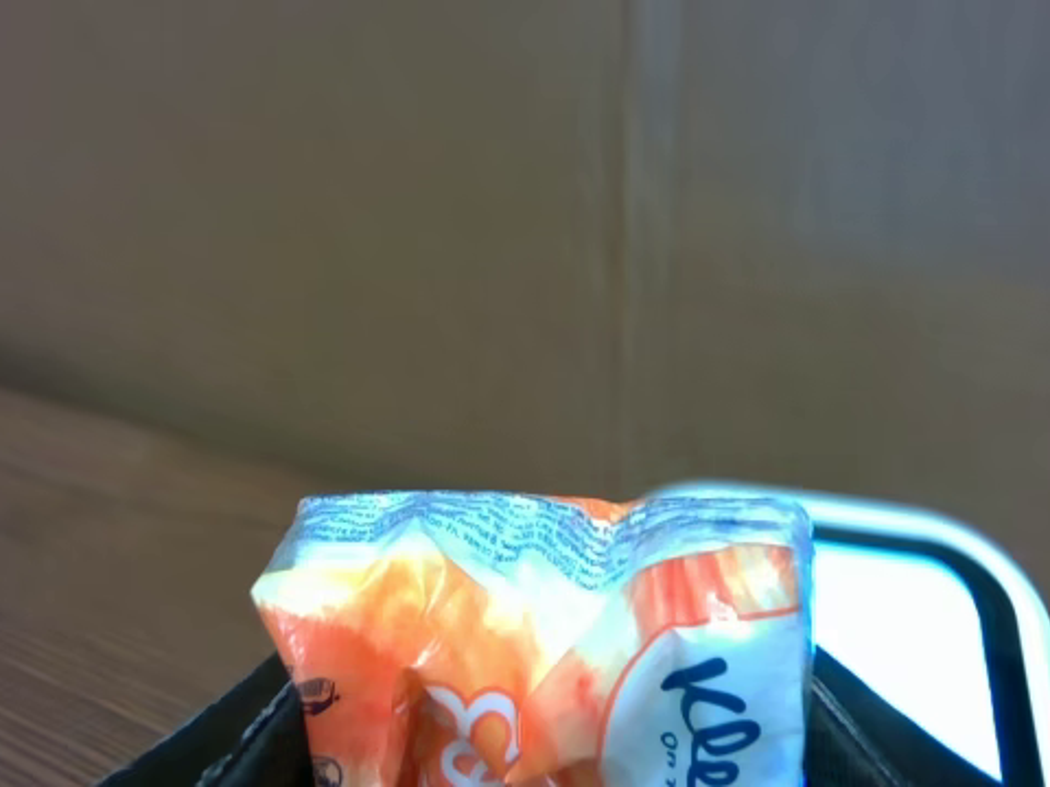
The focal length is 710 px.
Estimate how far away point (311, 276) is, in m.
0.285
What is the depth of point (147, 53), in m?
0.264
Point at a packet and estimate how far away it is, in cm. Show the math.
Location: (537, 641)
Edge pixels: (274, 639), (810, 639)
Size in the image = 810 − 274 = 536 px
Physical size ≈ 5.1 cm
Distance = focal length × physical size / size in the image = 710 × 5.1 / 536 = 6.8 cm
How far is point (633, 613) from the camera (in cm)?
6.7
